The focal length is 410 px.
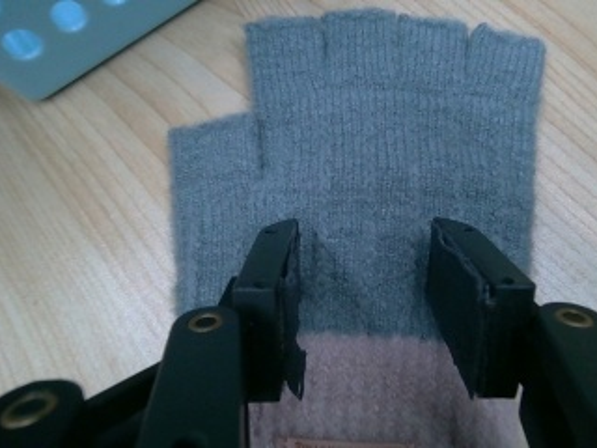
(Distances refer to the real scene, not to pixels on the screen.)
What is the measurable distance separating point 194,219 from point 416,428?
3.22 inches

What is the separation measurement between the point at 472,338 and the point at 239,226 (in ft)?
0.198

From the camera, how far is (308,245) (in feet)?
0.316

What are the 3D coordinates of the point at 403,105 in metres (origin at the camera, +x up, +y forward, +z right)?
(0.035, 0.118, 0.031)

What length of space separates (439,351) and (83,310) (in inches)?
3.95

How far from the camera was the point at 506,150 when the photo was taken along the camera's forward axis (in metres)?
0.114

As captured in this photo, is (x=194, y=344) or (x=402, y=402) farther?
(x=402, y=402)

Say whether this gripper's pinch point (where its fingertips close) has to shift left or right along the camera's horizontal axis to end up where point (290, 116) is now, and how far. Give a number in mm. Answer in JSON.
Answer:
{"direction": "left", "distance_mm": 20}

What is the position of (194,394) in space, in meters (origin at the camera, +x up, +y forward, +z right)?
(-0.021, 0.052, -0.013)

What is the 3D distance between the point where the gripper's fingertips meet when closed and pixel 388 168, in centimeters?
2.5

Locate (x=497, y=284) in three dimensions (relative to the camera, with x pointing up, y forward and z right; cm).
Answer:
(-1.0, 6.4, 3.3)

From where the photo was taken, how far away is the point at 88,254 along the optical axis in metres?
0.127

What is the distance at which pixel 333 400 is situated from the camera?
0.298ft

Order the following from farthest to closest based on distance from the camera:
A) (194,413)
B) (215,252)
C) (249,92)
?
(249,92) → (215,252) → (194,413)

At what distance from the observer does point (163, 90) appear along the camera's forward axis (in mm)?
139

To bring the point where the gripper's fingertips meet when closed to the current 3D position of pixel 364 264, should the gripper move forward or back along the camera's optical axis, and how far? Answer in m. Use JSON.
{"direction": "back", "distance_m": 0.018}

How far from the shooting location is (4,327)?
0.409 ft

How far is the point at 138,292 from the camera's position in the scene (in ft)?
0.402

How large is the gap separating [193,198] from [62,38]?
62 millimetres

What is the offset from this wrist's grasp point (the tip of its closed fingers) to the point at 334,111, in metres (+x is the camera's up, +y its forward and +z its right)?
(0.040, 0.009, -0.007)

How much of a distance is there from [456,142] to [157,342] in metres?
0.103

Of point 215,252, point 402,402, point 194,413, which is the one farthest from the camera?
point 215,252

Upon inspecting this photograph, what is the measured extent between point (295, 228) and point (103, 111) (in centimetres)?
8.9

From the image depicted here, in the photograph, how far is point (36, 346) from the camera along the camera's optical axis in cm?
12.2

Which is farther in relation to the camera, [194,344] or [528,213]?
[528,213]

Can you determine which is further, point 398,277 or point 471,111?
point 471,111

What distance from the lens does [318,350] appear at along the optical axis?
93 millimetres
